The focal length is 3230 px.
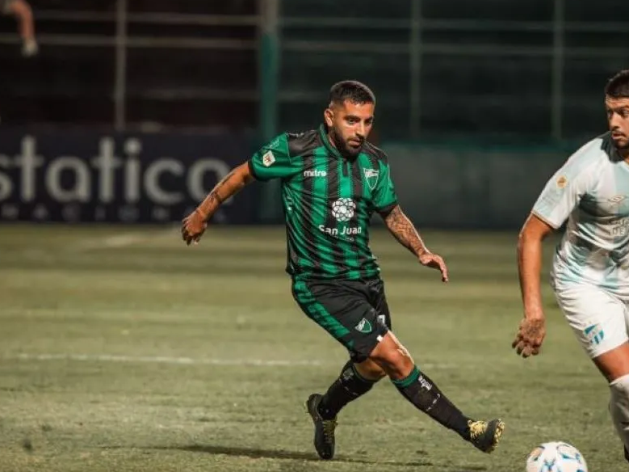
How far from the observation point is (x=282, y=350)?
25.5 metres

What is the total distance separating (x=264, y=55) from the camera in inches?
2592

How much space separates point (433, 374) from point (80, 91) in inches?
1903

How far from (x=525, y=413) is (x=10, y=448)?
4.10 m

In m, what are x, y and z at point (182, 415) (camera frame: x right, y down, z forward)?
(-0.78, 1.06, 19.13)

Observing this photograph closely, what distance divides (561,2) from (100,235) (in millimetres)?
17669

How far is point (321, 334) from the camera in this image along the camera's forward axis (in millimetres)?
27750

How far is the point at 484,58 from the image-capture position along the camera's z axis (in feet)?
228

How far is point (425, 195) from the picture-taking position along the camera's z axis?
61.5 m

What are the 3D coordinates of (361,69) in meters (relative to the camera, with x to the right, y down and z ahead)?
(1.01, -3.56, 69.37)

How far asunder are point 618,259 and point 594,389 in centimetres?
708

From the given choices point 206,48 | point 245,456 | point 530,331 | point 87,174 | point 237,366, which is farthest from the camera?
point 206,48

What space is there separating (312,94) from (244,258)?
23.8 metres

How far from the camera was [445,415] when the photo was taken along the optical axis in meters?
15.7

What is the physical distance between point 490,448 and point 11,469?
90.3 inches

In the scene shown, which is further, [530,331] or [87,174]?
[87,174]

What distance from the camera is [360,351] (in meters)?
15.8

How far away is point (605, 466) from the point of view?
16112 millimetres

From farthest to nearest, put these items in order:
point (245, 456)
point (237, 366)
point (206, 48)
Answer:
point (206, 48), point (237, 366), point (245, 456)

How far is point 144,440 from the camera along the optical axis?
17.3 metres

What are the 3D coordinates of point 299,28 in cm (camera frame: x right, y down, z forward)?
(-33, -449, 7013)

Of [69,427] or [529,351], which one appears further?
[69,427]

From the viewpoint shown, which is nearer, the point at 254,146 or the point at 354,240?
the point at 354,240
